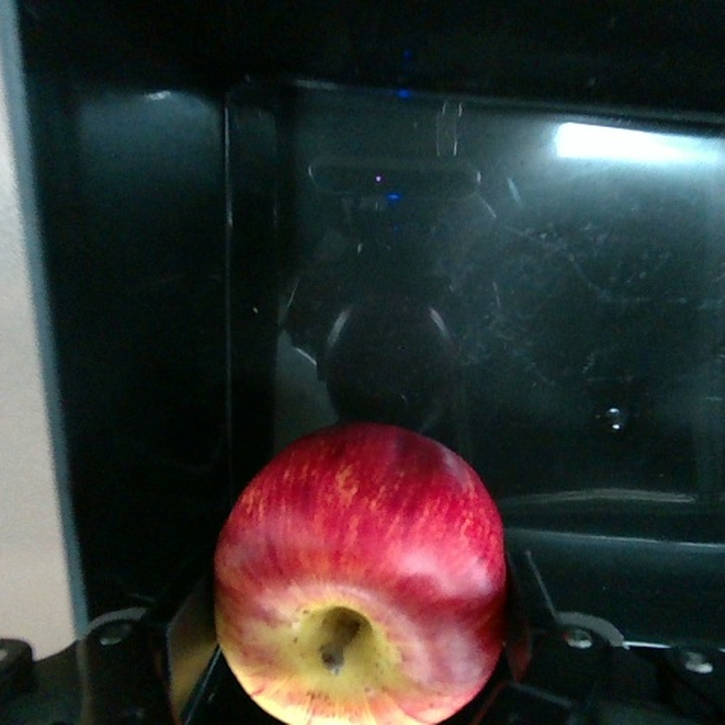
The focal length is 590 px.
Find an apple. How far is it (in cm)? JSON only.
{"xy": [358, 562], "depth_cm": 11.6}
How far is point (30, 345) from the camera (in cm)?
22.7
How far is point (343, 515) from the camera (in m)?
0.12
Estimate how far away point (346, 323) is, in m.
0.22
